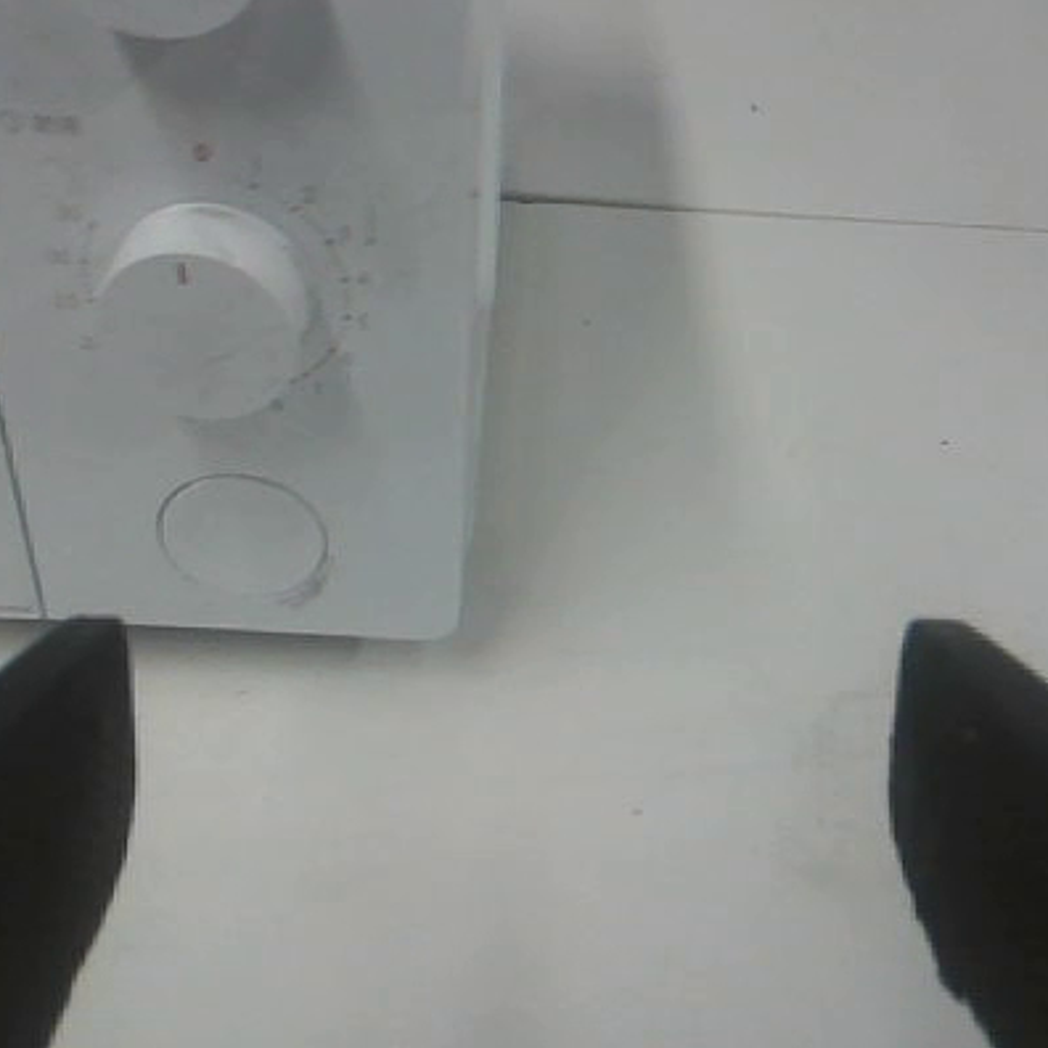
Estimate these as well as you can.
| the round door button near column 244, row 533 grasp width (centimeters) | 3.5 |
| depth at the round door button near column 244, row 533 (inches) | 11.0 |
